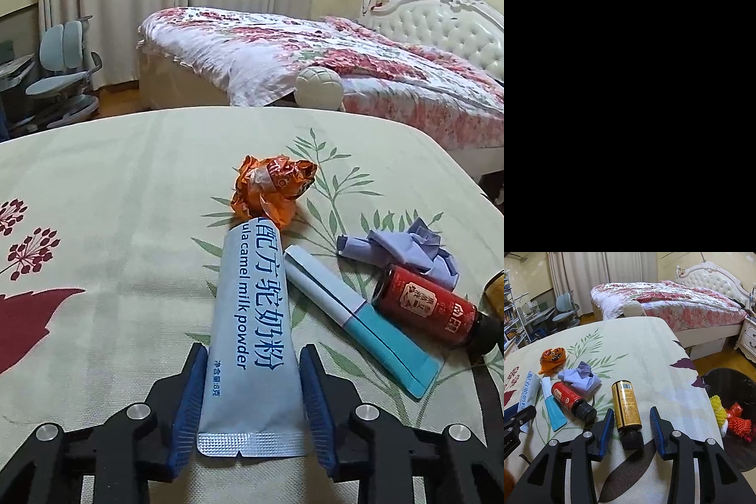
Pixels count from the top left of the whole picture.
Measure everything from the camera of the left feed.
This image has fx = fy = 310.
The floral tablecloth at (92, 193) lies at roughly 19.9 centimeters from the camera.
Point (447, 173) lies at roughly 26.6 centimeters from the camera.
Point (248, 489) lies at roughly 8.6 centimeters from the camera.
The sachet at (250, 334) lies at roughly 10.8 centimeters from the camera.
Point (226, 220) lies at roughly 18.2 centimeters from the camera.
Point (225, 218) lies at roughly 18.3 centimeters from the camera.
